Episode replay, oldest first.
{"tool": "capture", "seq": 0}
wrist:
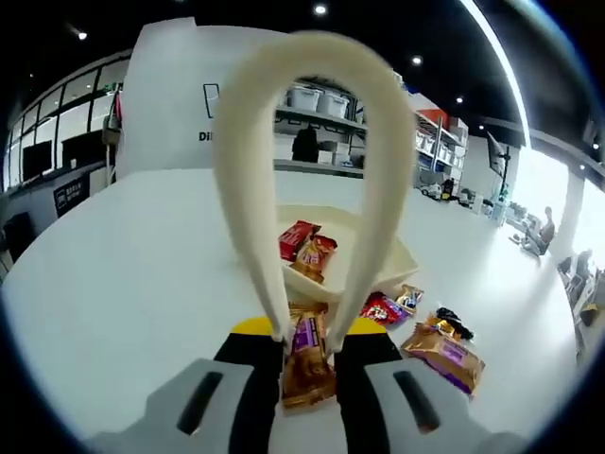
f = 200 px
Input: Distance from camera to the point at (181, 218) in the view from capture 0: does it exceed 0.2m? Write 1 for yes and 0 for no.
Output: 1
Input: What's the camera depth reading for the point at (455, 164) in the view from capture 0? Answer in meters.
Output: 3.136
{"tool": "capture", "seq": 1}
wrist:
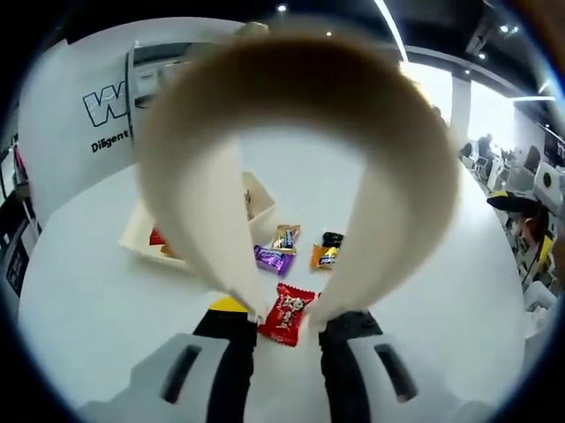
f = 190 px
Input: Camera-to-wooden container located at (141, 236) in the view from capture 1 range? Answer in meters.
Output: 0.180
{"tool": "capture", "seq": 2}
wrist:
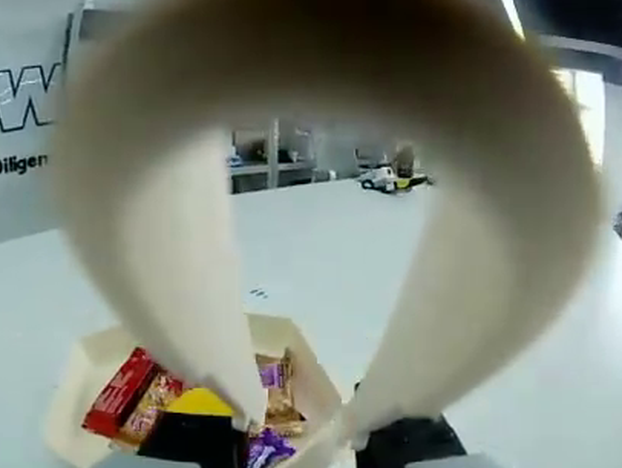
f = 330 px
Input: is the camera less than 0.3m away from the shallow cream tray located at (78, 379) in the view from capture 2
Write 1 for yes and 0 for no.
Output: 1
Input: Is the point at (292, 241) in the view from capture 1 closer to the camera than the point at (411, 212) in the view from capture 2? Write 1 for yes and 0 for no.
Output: 1
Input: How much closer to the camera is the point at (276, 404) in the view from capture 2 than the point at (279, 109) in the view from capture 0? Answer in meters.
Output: 1.451
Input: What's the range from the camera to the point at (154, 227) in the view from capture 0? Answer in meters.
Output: 0.239
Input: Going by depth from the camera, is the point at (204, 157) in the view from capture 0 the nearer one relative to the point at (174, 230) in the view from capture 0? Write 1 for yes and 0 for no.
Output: 0
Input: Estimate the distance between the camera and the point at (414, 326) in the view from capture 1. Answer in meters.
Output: 0.107
